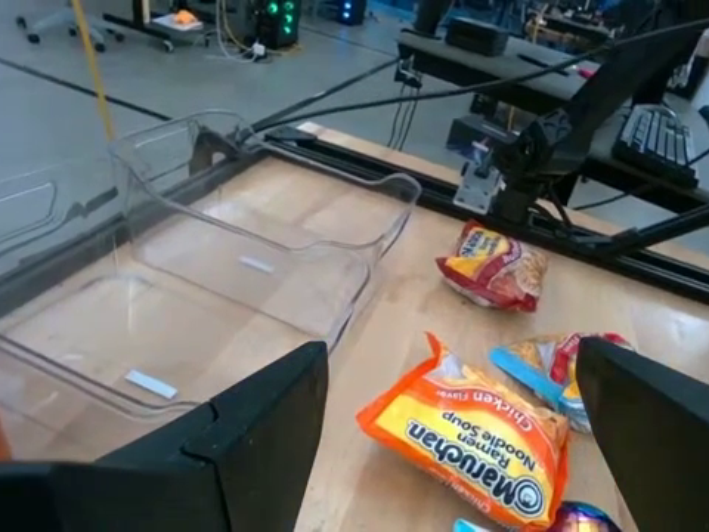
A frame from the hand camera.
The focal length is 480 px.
[request] Work out whether the spot at x=172, y=50 or the spot at x=344, y=306 is the more distant one.
a) the spot at x=344, y=306
b) the spot at x=172, y=50
[reply] b
[request] Compare the depth of the spot at x=327, y=181 and the spot at x=560, y=113; which is closer to the camera?
a) the spot at x=327, y=181
b) the spot at x=560, y=113
[reply] b
[request] Could you estimate how far the spot at x=588, y=136 is from the camera?
a) 71 millimetres
b) 141 millimetres
c) 280 millimetres
d) 556 millimetres
[reply] d
